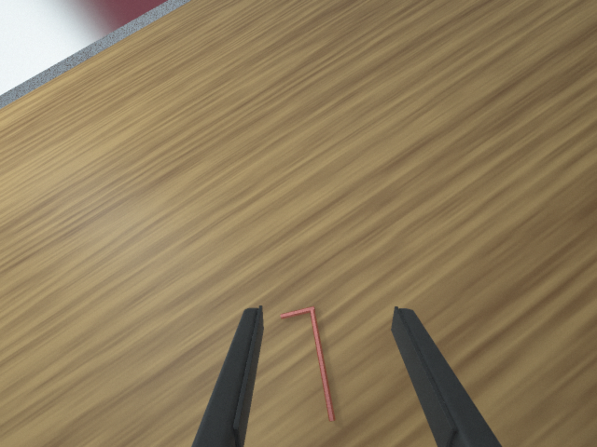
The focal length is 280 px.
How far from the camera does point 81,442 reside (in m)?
0.167

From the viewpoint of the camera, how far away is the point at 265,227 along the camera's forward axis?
0.214 metres

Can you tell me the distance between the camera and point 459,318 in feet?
0.491

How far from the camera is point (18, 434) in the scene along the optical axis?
0.180 meters

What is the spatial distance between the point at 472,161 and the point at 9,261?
1.357 ft

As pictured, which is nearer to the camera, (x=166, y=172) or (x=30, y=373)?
(x=30, y=373)

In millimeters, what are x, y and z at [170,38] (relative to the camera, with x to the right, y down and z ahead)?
(-209, -302, 462)

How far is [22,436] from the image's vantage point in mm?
179

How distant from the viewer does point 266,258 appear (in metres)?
0.199

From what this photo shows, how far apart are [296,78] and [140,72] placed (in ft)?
0.890

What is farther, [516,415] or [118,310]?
[118,310]

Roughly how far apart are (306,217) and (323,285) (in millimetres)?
54

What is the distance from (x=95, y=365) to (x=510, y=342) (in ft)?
0.818

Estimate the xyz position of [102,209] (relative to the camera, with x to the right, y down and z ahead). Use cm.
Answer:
(-19.2, -1.3, 27.7)

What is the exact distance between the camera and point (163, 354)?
0.599ft

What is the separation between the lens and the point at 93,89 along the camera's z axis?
0.436 metres
